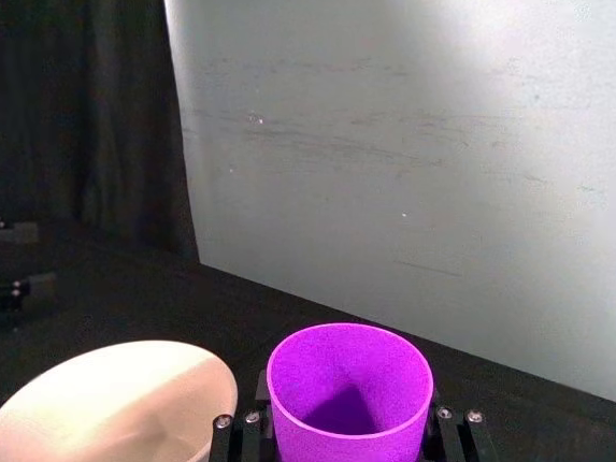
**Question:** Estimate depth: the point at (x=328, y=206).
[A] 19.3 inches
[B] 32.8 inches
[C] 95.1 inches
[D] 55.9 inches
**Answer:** B

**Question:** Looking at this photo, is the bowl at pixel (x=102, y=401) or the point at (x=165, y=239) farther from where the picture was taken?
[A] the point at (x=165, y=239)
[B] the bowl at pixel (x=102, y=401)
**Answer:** A

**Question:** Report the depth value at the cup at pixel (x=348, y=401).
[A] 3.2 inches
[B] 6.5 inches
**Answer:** B

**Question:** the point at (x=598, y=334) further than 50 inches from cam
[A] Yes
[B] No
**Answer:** B

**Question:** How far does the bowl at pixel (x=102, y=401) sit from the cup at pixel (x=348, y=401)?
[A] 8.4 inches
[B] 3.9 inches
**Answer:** A

